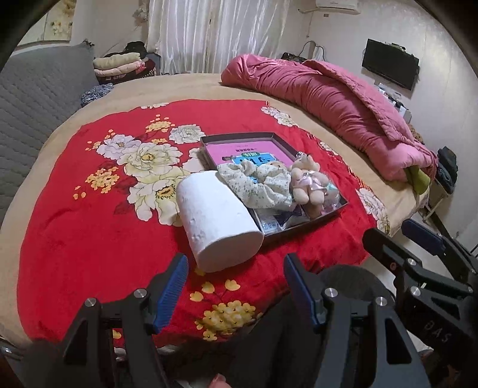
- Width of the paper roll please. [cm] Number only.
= 8.2
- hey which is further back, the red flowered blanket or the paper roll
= red flowered blanket
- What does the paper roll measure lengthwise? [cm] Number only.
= 14.3
